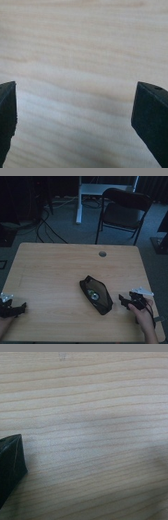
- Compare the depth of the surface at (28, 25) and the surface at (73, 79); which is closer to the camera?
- the surface at (73, 79)
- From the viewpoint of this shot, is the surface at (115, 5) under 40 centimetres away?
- yep
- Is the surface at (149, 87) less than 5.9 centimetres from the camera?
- nope
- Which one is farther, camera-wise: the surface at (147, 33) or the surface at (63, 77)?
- the surface at (147, 33)
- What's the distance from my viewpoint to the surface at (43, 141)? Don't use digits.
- thirteen centimetres
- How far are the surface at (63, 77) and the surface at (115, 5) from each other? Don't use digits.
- ten centimetres
